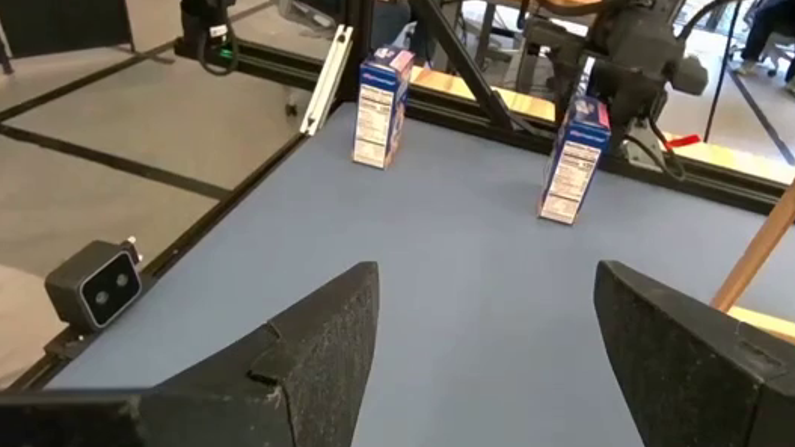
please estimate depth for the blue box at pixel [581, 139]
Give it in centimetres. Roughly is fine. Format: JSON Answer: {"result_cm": 48}
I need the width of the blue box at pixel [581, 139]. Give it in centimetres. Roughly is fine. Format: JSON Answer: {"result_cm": 5}
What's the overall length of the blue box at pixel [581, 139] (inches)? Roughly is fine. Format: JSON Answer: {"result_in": 5}
